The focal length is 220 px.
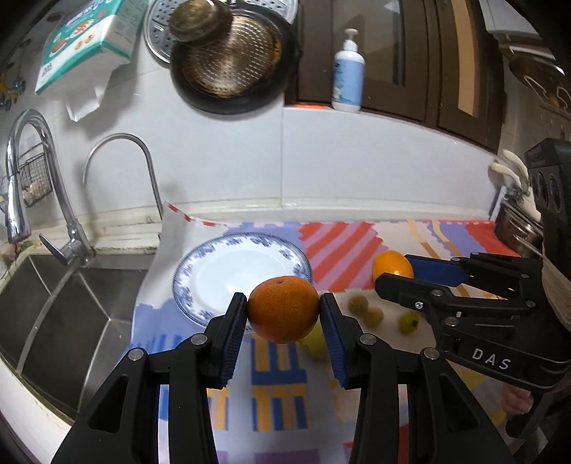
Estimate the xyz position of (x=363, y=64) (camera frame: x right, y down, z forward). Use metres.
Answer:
(0.157, -0.347, 0.300)

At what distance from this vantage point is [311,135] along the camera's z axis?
0.381m

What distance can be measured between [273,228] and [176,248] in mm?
199

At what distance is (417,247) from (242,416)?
0.455 meters

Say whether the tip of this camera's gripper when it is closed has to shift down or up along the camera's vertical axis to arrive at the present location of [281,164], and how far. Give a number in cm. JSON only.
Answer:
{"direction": "up", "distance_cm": 18.9}

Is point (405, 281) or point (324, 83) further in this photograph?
point (324, 83)

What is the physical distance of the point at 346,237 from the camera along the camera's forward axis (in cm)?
44.5

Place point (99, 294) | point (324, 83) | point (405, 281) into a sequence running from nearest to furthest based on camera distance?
point (405, 281), point (99, 294), point (324, 83)

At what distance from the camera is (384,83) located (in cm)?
36.9

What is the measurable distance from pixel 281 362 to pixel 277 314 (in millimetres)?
161

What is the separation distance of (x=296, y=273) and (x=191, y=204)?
27.5 centimetres

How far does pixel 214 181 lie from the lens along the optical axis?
0.421 m

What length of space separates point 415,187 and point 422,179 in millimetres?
28

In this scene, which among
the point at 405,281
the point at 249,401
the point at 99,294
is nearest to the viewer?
the point at 405,281

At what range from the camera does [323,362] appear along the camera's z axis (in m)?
0.229

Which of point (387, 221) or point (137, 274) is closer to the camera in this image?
point (137, 274)

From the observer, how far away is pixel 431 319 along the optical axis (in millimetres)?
93

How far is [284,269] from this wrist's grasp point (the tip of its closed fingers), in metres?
0.225

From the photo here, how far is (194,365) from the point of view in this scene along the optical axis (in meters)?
0.062

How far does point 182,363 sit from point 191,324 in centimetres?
23.2

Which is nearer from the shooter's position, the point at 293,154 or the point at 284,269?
the point at 284,269

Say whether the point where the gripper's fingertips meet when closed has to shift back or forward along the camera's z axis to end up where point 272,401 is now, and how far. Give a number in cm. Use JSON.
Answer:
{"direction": "forward", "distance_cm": 5.8}

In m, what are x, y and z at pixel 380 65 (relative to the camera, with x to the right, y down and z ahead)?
(0.229, -0.417, 0.350)

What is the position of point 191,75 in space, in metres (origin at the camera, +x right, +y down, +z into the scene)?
(-0.150, -0.275, 0.259)

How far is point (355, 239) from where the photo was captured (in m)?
0.441

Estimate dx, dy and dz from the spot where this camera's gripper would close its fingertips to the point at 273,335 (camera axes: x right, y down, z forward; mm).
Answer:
(-5, 14, -21)

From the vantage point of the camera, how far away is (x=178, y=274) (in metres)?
0.328
